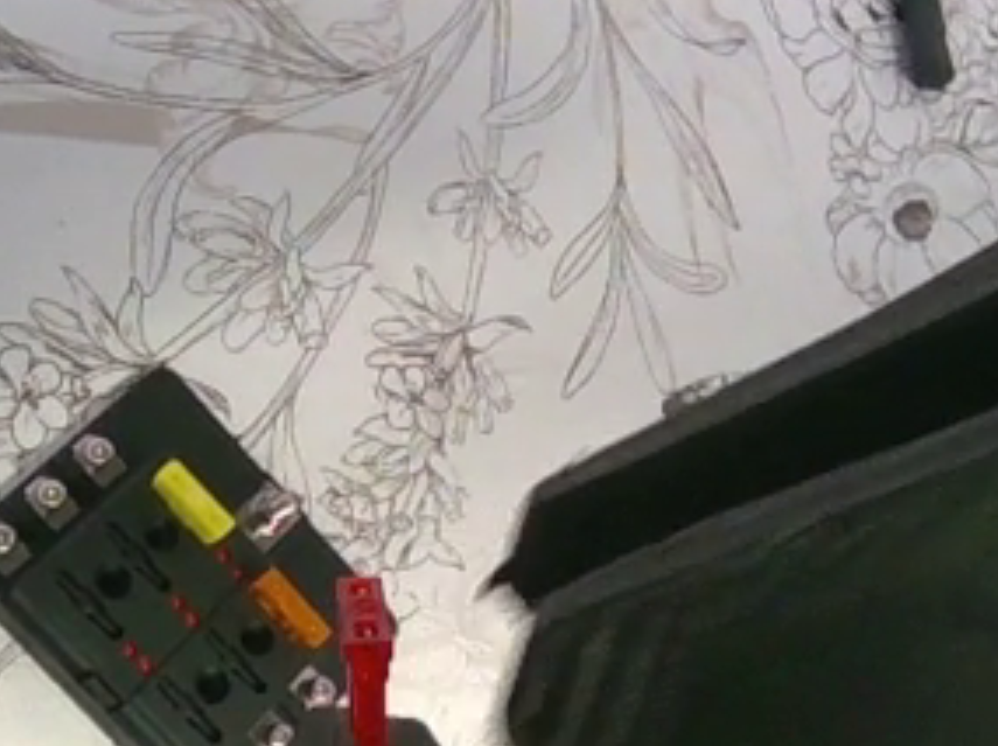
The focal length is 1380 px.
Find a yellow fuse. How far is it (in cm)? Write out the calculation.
Position in the image: (176, 485)
Endpoints: (158, 471), (225, 538)
Span in the image = sqrt((225 - 158)^2 + (538 - 471)^2) = 95 px
Actual span: about 2.0 cm
Depth = focal length * actual span / span in the image = 1380 * 2.0 / 95 = 29.1 cm
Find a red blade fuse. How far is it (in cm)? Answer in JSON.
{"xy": [362, 614], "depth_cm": 13.8}
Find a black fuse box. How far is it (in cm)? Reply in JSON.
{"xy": [145, 555], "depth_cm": 28.9}
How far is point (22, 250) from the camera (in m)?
0.312
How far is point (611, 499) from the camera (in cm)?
13.0
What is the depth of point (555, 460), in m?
0.376
